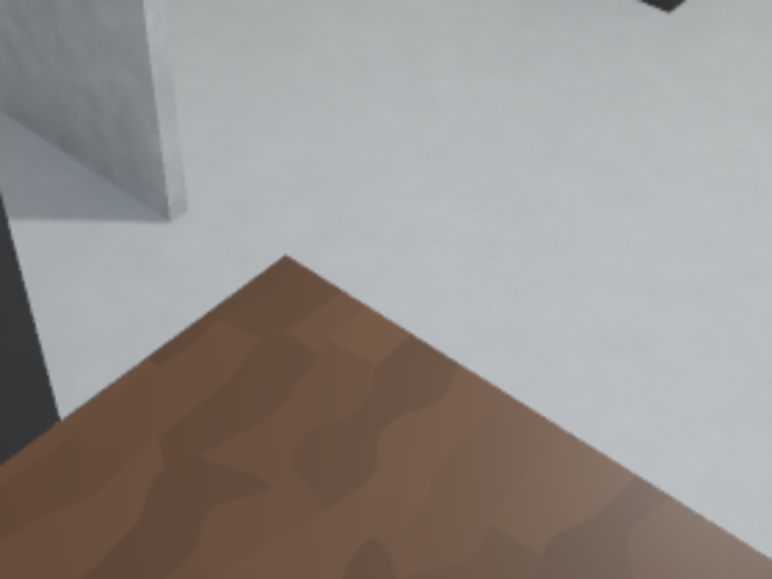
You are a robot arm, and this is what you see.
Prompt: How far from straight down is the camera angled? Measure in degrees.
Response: 46

